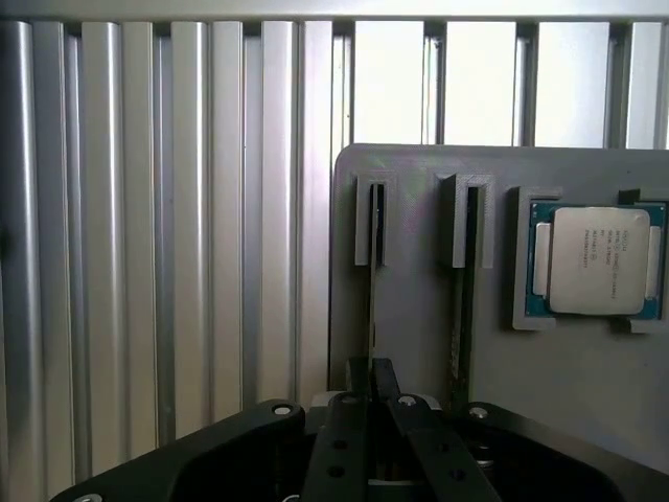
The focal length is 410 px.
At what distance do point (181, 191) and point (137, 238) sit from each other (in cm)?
3.0

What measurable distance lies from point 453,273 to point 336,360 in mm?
64

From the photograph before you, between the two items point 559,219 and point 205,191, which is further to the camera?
point 205,191

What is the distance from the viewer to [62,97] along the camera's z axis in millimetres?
184

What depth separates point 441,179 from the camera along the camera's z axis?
0.174 metres

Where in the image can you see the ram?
[373, 277]

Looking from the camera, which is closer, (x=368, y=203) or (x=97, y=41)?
(x=368, y=203)

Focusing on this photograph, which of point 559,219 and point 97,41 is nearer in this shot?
point 559,219

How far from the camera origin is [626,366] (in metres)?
0.175

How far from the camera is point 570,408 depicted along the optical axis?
0.581 ft

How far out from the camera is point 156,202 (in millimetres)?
186

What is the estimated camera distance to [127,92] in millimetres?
183

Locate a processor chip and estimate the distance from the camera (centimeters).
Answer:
(598, 259), 16.0 centimeters

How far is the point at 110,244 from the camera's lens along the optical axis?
0.186m

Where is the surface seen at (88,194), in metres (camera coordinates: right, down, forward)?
(-0.112, -0.028, 0.186)

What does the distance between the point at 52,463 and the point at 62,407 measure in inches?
1.08

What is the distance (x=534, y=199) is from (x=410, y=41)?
86 mm

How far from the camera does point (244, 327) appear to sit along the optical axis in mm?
187

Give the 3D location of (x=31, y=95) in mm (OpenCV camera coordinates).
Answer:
(-136, -72, 184)
